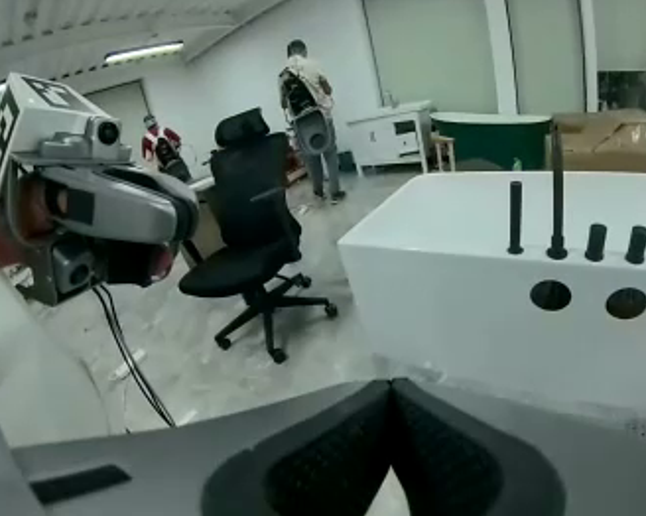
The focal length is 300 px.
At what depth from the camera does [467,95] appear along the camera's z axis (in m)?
2.98

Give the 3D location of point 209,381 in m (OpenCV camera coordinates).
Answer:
(-0.574, 0.605, 1.445)

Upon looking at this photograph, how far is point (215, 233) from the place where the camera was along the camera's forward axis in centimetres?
184.7

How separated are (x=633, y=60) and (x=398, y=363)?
3699mm

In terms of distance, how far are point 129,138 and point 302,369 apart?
567.6 cm

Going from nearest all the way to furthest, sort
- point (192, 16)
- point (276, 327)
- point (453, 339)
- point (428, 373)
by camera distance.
point (453, 339) → point (428, 373) → point (276, 327) → point (192, 16)

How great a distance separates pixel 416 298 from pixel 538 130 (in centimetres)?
242.8

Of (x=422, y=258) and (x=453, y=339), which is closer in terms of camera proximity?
(x=422, y=258)

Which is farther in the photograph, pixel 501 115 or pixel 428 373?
pixel 501 115

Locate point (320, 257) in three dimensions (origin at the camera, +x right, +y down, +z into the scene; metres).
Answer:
(-0.023, -0.007, 2.236)

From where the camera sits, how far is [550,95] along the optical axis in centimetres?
241.6

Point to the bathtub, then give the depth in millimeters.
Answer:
[580,278], 548 millimeters

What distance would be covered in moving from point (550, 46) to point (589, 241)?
3282 millimetres

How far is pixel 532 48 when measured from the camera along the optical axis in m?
2.27

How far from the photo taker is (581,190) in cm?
81.0

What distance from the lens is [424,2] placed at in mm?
2687

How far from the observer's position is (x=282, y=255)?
55.17 inches

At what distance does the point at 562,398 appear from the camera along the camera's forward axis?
75.6 centimetres
